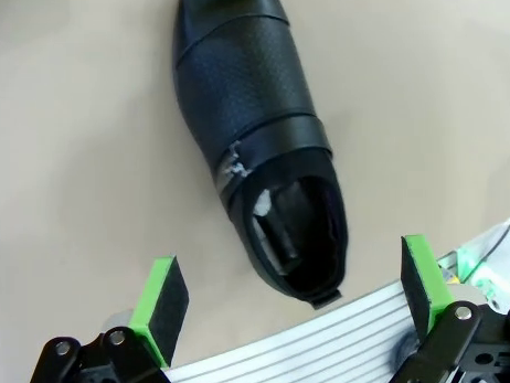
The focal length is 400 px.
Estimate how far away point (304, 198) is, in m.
0.29
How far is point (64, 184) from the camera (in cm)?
28.6
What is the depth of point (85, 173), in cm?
29.0
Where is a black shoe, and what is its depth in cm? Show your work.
Position in the image: (245, 103)
Edge pixels: (198, 146), (313, 108)
Span in pixels = √((313 - 198)² + (146 - 108)²) = 121 px
Actual span ≈ 8.5 cm
Distance from the camera = focal length · actual span / span in pixels = 400 · 8.5 / 121 = 28.1 cm
